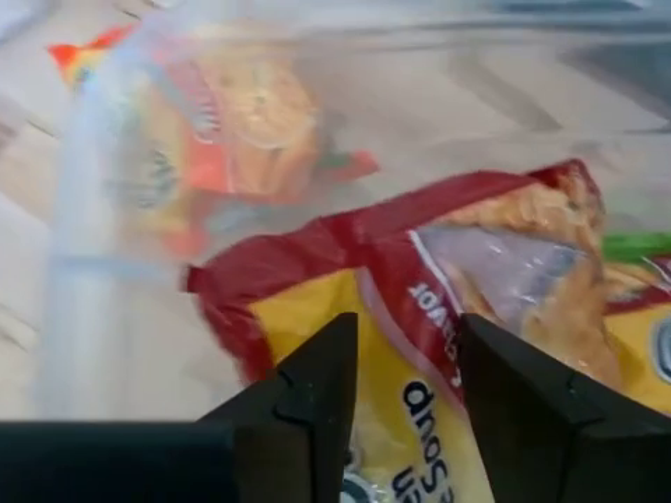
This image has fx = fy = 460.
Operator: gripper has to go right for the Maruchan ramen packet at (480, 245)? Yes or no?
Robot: Yes
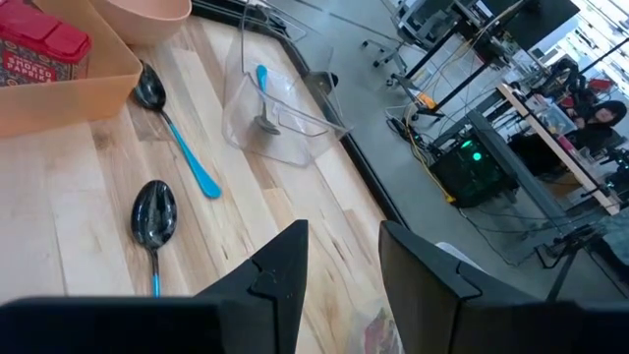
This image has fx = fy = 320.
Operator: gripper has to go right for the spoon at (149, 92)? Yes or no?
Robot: No
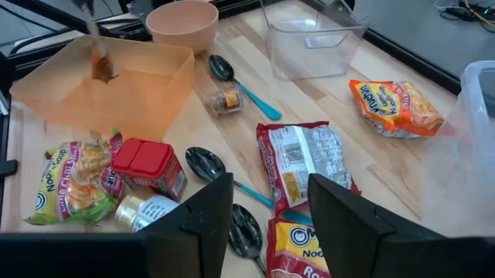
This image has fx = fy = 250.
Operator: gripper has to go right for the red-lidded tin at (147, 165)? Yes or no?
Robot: No
